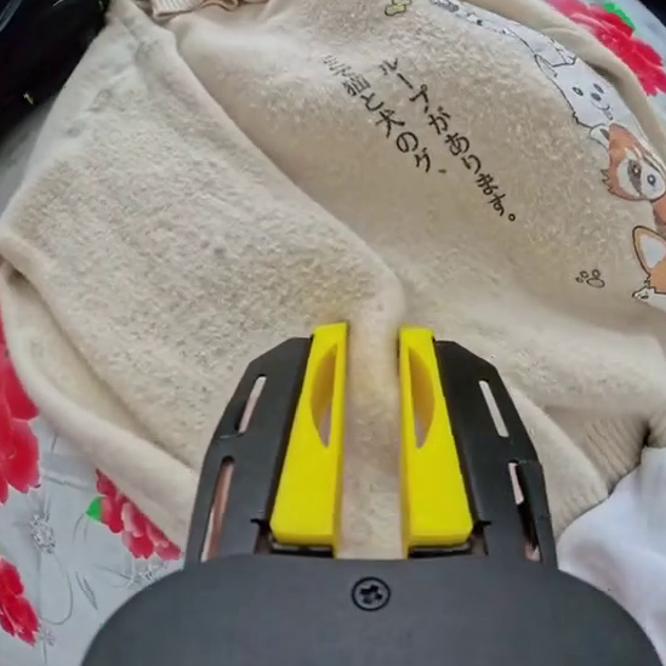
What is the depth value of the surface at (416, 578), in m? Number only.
0.047
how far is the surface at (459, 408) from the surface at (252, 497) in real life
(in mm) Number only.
57
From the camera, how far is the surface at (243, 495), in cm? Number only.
6.9
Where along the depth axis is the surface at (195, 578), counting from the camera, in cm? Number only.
4.9
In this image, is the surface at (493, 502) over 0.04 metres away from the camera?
Yep
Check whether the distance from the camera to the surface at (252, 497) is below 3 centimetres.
Nope
